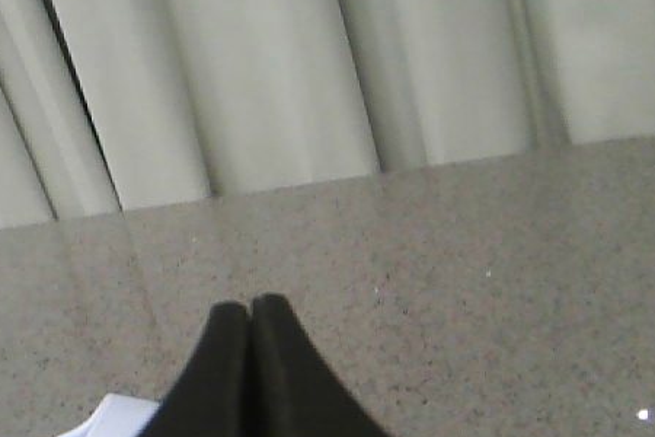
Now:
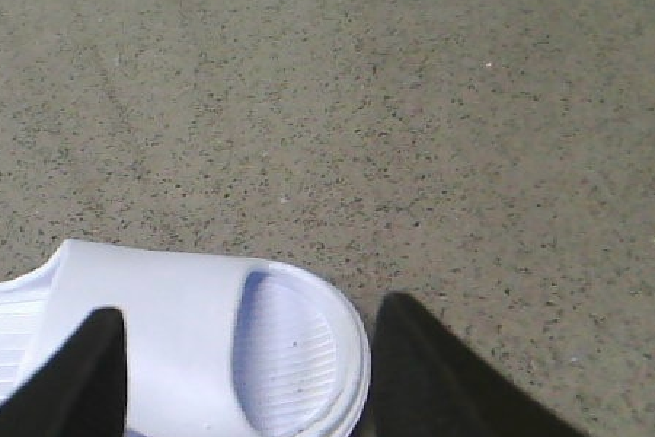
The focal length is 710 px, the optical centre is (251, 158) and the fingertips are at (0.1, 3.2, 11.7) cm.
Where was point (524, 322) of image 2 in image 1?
out of view
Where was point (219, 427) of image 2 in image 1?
out of view
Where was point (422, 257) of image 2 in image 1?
[430, 429]
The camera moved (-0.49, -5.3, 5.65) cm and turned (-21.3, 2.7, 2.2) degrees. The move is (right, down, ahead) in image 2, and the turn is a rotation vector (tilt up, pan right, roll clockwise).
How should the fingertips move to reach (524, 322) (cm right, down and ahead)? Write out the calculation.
In image 1: out of view, so can't triangulate
Estimated depth ~ 28.8 cm
Right of the camera = (x - centre x) * depth / focal length = (524 - 251) * 28.8 / 710 = 11.1 cm
Down from the camera = (y - centre y) * depth / focal length = (322 - 158) * 28.8 / 710 = 6.7 cm
From the fingertips = (right, down, depth) - fingertips = (11.1, 6.7, 28.8) - (0.1, 3.2, 11.7) = (11.0, 3.5, 17.1) cm
Between the fingers? no
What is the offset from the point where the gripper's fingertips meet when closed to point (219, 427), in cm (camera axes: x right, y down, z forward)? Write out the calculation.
In image 1: out of view, so can't triangulate
Estimated depth ~ 24.8 cm
Right of the camera = (x - centre x) * depth / focal length = (219 - 251) * 24.8 / 710 = -1.1 cm
Down from the camera = (y - centre y) * depth / focal length = (427 - 158) * 24.8 / 710 = 9.4 cm
From the fingertips = (right, down, depth) - fingertips = (-1.1, 9.4, 24.8) - (0.1, 3.2, 11.7) = (-1.2, 6.2, 13.1) cm
Between the fingers? no
